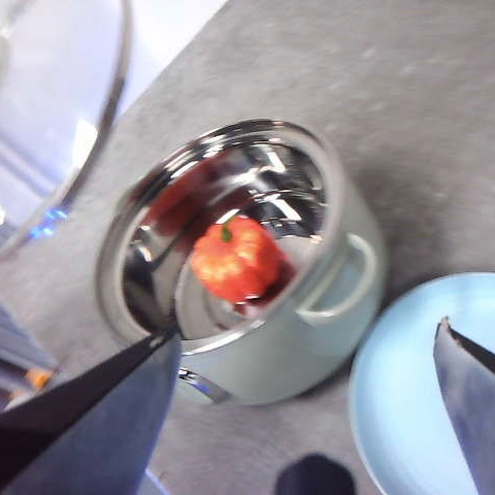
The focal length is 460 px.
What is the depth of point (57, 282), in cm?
66.0
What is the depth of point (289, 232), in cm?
49.5
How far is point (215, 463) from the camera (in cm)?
42.0
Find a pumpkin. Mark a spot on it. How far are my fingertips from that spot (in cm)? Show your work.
Where the fingertips would meet: at (307, 335), depth ≈ 13.4 cm
Pumpkin: at (236, 259), depth ≈ 40.0 cm
Forward = object depth − fingertip depth = 40.0 − 13.4 = 26.6 cm
Right of the fingertips ≈ -6.2 cm
Down from the fingertips ≈ -1.4 cm
Straight-line distance = √(forward² + right² + down²) = √(26.6² + (-6.2)² + (-1.4)²) = 27.3 cm
